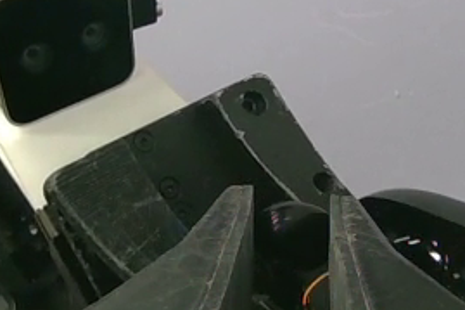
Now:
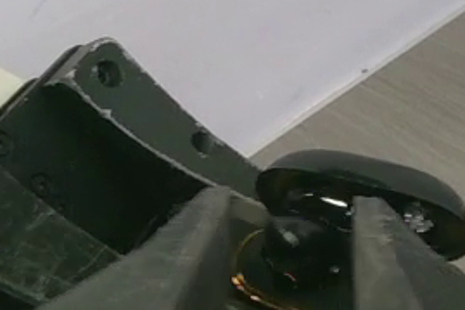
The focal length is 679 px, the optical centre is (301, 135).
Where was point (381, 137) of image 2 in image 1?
out of view
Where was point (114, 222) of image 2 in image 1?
hidden
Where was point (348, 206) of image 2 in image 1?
moved
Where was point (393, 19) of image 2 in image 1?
out of view
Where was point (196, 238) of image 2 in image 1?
on the gripper
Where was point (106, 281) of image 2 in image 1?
on the gripper
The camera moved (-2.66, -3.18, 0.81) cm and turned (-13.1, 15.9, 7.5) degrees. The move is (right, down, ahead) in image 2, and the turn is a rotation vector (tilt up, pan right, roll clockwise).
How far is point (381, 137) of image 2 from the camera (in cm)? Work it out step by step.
In image 1: out of view, so can't triangulate
Estimated depth ≈ 65.2 cm
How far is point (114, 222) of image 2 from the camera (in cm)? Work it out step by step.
In image 1: hidden, so can't triangulate
Estimated depth ≈ 18.6 cm
